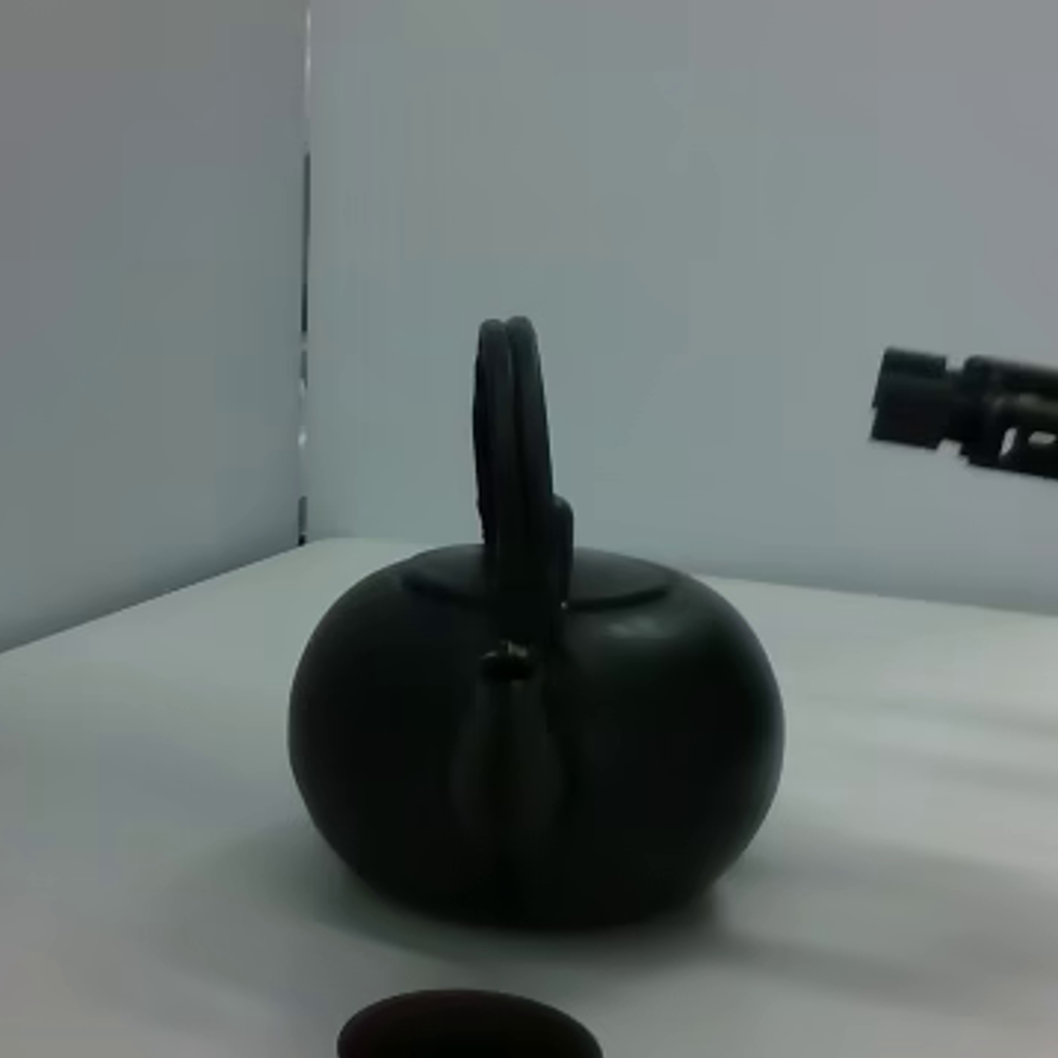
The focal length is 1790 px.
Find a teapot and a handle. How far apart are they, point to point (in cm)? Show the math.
Teapot: pixel (539, 772), depth ≈ 42.4 cm
Handle: pixel (518, 441), depth ≈ 44.3 cm
Gap across the image ≈ 8.0 cm
Depth gap = 44.3 − 42.4 = 1.9 cm
Total distance = √(gap across the image² + depth gap²) = √(8.0² + 1.9²) = 8.2 cm
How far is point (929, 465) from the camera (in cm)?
83.1
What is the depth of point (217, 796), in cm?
57.3
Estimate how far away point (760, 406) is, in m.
0.858
